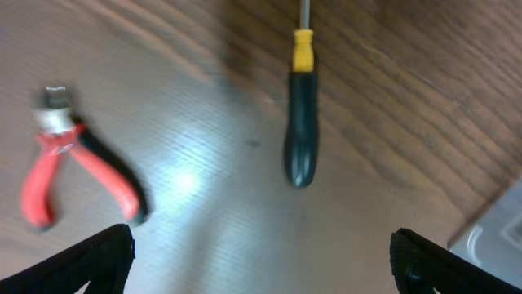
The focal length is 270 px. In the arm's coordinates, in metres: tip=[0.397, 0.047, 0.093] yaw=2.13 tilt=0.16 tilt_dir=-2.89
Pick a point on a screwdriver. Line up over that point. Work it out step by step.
Screwdriver: pixel (302, 140)
Where the gripper would land: (255, 154)
Offset right in the image ≈ 0.030 m
Offset up in the image ≈ 0.014 m
Image right, in the arm's axes = (cos(yaw), sin(yaw)) = (cos(2.13), sin(2.13)) = (-0.531, 0.848)
Image up, in the arm's axes = (-sin(yaw), cos(yaw)) = (-0.848, -0.531)
Move = offset right × image right + offset up × image up = 0.030 × (-0.531, 0.848) + 0.014 × (-0.848, -0.531) = (-0.028, 0.018) m
Target = tip + move = (0.397, 0.047) + (-0.028, 0.018) = (0.369, 0.065) m
Distance to move = √((-0.028)² + 0.018²) = 0.033 m
Lined up already (within 0.02 m)? 0.033 ≥ 0.02, so no
